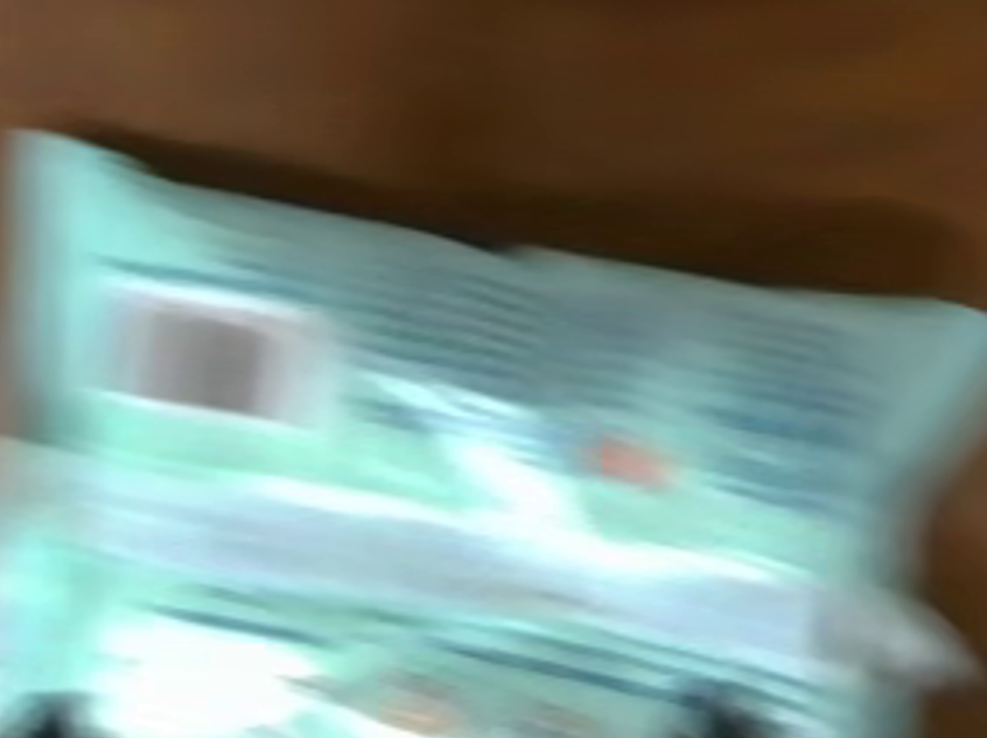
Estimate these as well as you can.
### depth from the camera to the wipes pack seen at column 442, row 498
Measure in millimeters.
Close to 147 millimeters.

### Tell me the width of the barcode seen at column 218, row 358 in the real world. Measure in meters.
roughly 0.014 meters

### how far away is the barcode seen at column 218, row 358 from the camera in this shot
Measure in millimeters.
It's about 148 millimeters away.

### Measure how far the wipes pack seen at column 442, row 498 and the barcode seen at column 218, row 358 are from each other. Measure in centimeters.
approx 3.4 centimeters

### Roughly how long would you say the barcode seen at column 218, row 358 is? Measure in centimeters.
Best guess, 2.5 centimeters.

